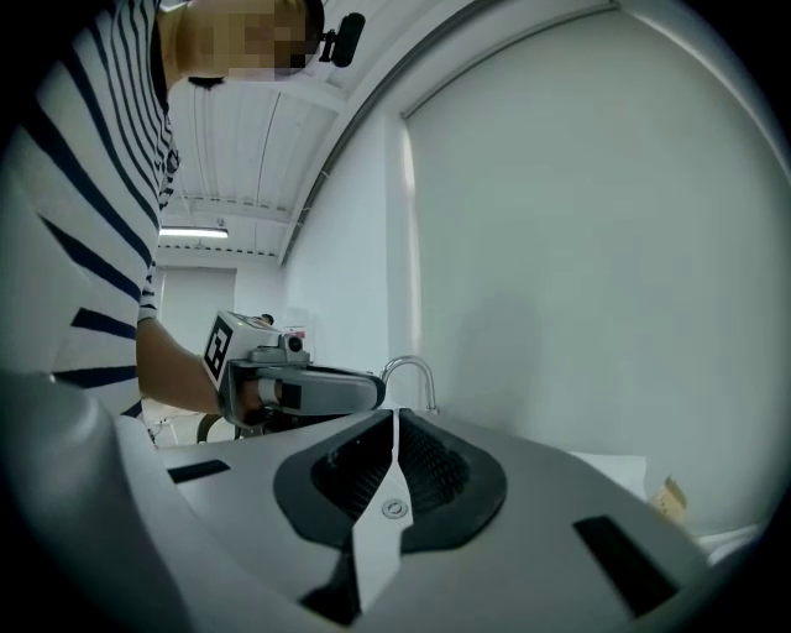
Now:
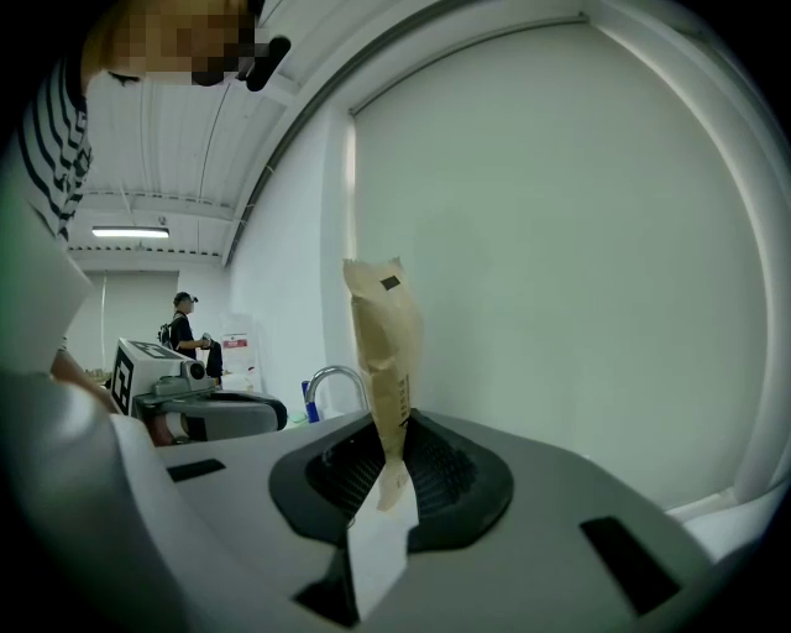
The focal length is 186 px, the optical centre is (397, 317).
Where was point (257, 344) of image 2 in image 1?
[315, 337]
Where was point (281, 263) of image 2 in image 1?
[341, 262]
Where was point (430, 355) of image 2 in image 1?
[495, 353]
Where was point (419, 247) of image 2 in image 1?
[485, 245]
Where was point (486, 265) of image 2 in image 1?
[554, 262]
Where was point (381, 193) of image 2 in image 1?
[442, 193]
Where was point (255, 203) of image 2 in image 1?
[310, 206]
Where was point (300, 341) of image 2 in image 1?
[361, 335]
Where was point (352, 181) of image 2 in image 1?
[411, 182]
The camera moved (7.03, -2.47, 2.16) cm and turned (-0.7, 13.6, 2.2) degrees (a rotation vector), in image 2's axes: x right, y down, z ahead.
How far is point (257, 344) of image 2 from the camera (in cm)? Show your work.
In image 1: (315, 337)
Lens distortion: too large to triangulate
Depth by eye ≈ 126.5 cm
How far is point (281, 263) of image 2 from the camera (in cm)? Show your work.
In image 1: (341, 262)
Lens distortion: too large to triangulate
Depth by eye ≈ 94.6 cm
